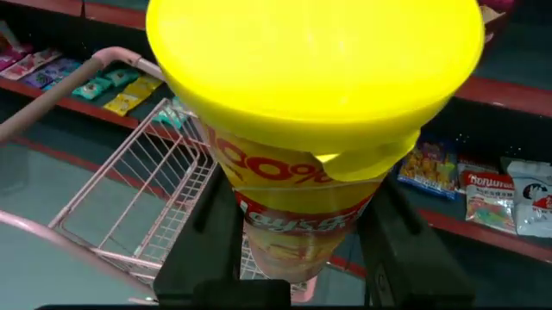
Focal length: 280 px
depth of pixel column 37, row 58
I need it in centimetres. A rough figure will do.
124
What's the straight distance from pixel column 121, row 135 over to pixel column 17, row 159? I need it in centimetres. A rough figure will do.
63
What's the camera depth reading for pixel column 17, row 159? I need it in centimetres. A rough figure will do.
157
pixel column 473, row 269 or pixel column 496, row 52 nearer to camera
pixel column 496, row 52
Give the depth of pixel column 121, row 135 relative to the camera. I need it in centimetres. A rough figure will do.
153
